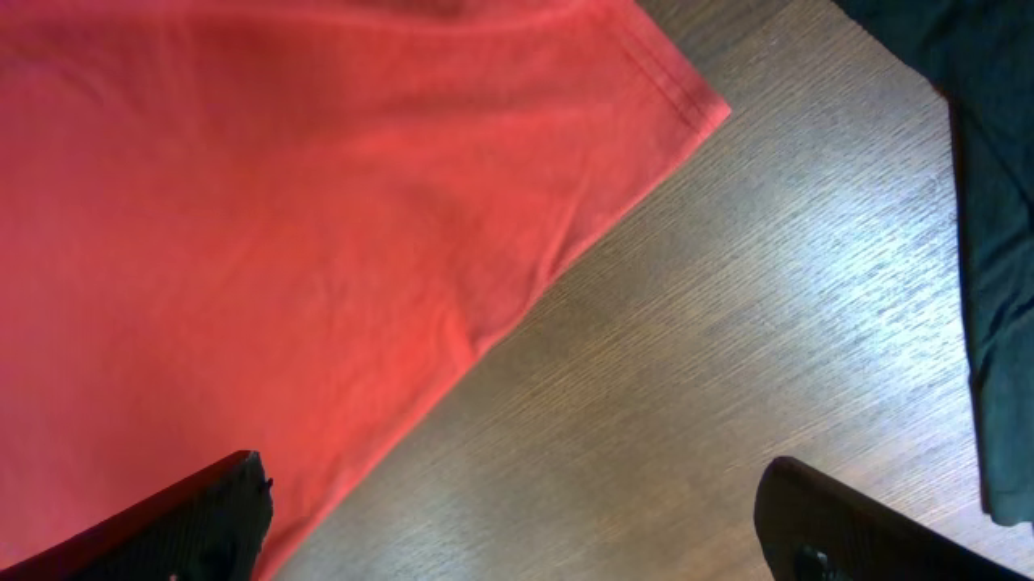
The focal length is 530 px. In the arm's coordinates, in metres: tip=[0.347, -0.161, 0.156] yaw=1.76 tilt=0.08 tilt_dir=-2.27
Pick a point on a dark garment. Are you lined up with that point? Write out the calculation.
Dark garment: at (960, 39)
Spot straight below the gripper: (531, 239)
Error right in the picture ≈ 0.166 m
Error up in the picture ≈ 0.086 m
Picture right, in the arm's axes = (cos(yaw), sin(yaw)) = (cos(1.76), sin(1.76)) = (-0.188, 0.982)
Picture up, in the arm's axes = (-sin(yaw), cos(yaw)) = (-0.982, -0.188)
Move = error right × picture right + error up × picture up = 0.166 × (-0.188, 0.982) + 0.086 × (-0.982, -0.188) = (-0.116, 0.147) m
Target = tip + move = (0.347, -0.161) + (-0.116, 0.147) = (0.231, -0.014) m
Distance to move = √((-0.116)² + 0.147²) = 0.187 m
Lined up (within 0.02 m)? 0.187 ≥ 0.02, so no
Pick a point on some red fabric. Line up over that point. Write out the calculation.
Red fabric: at (314, 178)
Spot straight below the gripper: (531, 239)
Error right in the picture ≈ -0.101 m
Error up in the picture ≈ 0.027 m
Picture right, in the arm's axes = (cos(yaw), sin(yaw)) = (cos(1.76), sin(1.76)) = (-0.188, 0.982)
Picture up, in the arm's axes = (-sin(yaw), cos(yaw)) = (-0.982, -0.188)
Move = error right × picture right + error up × picture up = -0.101 × (-0.188, 0.982) + 0.027 × (-0.982, -0.188) = (-0.008, -0.104) m
Target = tip + move = (0.347, -0.161) + (-0.008, -0.104) = (0.339, -0.265) m
Distance to move = √((-0.008)² + (-0.104)²) = 0.104 m
Lined up before moving (within 0.02 m)? 0.104 ≥ 0.02, so no
